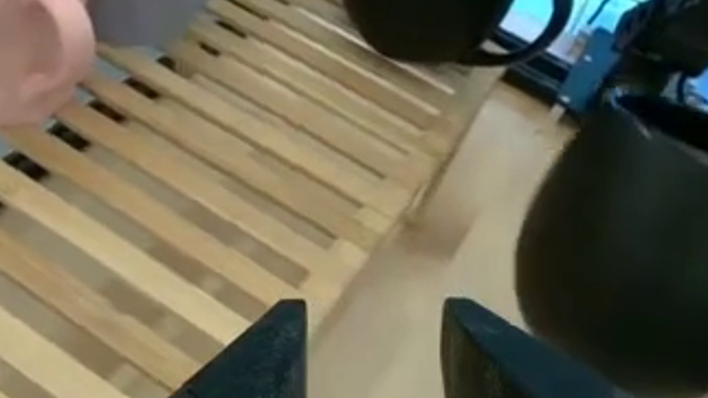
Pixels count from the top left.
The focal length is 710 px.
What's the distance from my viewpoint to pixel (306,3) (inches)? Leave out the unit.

18.2

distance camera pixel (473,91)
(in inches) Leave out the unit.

17.7

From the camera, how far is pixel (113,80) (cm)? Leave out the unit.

36.2

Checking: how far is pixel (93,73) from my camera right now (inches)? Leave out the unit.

14.1

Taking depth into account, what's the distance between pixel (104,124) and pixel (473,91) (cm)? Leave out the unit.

22.7

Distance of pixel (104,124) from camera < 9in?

No

